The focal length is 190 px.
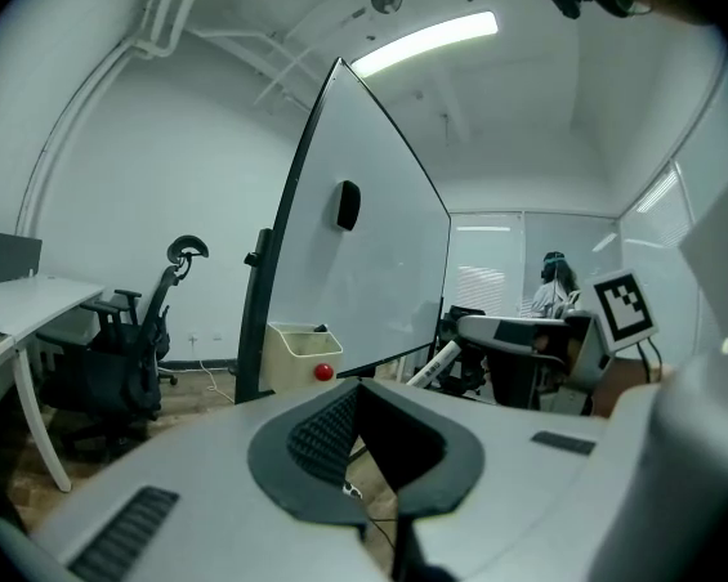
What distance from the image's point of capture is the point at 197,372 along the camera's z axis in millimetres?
1523

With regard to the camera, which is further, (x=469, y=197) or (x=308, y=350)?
(x=469, y=197)

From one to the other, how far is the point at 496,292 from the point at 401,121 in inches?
107.61

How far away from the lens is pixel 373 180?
0.529 metres

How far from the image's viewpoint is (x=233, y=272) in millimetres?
1798

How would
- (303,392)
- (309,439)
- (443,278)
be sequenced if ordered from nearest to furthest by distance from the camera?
(309,439) < (303,392) < (443,278)

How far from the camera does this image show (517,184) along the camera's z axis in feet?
6.542

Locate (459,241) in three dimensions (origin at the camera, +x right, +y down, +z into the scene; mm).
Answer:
(1291, -662, 2444)

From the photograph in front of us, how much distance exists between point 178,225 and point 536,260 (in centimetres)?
374.9

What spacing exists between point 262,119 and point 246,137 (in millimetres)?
352

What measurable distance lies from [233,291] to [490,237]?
10.204ft

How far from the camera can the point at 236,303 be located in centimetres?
186.8

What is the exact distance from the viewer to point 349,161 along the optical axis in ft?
1.458

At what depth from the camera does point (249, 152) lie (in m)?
1.646

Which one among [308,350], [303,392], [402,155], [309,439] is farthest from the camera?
[402,155]

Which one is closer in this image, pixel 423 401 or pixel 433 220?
pixel 423 401

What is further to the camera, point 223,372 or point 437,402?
point 223,372

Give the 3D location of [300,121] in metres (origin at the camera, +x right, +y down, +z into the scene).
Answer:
(-0.843, -2.309, 2.044)

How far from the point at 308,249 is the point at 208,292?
1.893 meters

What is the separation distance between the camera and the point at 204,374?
1553mm

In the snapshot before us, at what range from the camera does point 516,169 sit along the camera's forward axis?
1.986 meters

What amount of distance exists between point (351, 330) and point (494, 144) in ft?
11.036

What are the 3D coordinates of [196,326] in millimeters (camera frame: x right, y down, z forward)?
(-1663, 371, 1558)
